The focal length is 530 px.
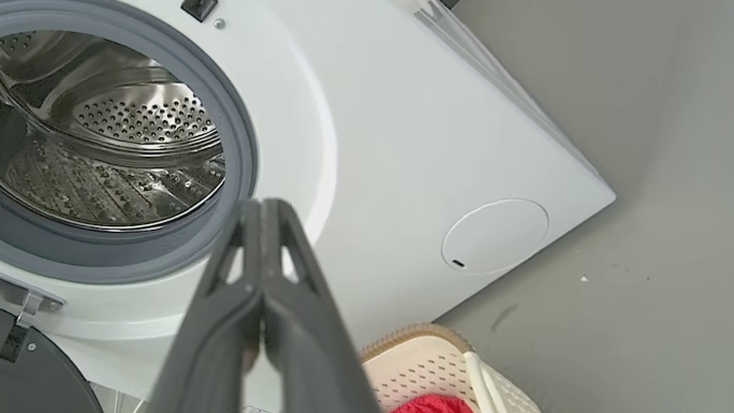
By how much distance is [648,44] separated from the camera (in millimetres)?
725

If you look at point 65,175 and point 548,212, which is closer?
point 548,212

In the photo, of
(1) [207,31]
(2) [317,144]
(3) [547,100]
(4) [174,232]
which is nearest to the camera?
(1) [207,31]

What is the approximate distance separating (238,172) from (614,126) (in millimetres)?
465

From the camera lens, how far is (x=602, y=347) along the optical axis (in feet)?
1.95

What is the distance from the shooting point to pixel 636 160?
0.67m

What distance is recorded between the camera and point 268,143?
501 mm

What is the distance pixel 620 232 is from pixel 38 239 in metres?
0.65

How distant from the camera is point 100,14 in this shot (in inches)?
15.27

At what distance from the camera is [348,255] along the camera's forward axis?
1.956ft

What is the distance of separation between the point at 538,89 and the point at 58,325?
0.73 metres

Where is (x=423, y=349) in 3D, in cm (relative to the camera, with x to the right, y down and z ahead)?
(5.3, 14.4, 57.0)

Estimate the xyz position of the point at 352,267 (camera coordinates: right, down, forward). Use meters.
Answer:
(-0.019, 0.068, 0.610)

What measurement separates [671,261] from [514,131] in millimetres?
210

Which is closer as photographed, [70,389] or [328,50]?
[328,50]

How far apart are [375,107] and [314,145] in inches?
2.77

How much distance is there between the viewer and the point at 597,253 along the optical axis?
64.5 cm

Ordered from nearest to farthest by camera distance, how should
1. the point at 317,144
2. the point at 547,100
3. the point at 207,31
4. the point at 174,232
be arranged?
the point at 207,31 < the point at 317,144 < the point at 174,232 < the point at 547,100

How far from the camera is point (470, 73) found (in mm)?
475

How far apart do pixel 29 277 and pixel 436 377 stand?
18.74 inches

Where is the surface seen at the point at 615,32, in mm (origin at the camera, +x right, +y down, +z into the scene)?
(321, -231, 772)

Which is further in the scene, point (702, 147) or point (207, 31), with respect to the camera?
point (702, 147)

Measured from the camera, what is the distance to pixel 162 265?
587mm
